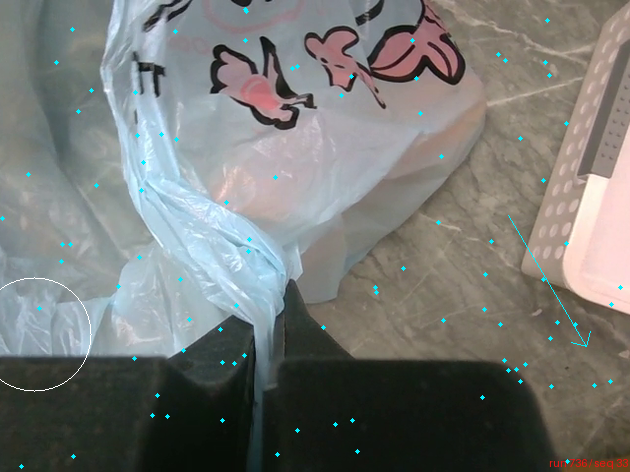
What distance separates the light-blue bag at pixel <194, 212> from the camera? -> Around 0.120 metres
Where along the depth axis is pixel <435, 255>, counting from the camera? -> Around 0.309 metres
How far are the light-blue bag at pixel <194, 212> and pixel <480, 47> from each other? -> Around 0.274 metres
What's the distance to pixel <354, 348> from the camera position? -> Around 0.305 metres
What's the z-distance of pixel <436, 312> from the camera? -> Around 0.309 metres
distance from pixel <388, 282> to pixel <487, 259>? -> Around 0.074 metres
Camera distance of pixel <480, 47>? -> Around 0.309 metres
